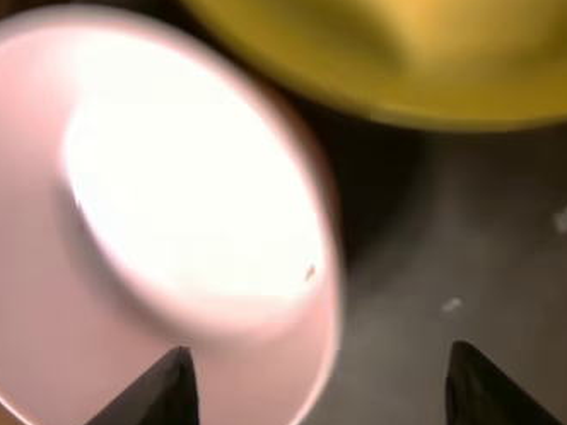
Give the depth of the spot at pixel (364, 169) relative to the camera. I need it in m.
0.155 metres
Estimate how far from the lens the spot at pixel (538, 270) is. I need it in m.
0.149 metres
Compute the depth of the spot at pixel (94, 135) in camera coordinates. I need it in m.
0.170 metres
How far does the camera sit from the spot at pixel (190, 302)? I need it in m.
0.179 metres
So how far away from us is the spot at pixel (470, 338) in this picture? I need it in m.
0.161 metres
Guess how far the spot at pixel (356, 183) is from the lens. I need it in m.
0.157 metres
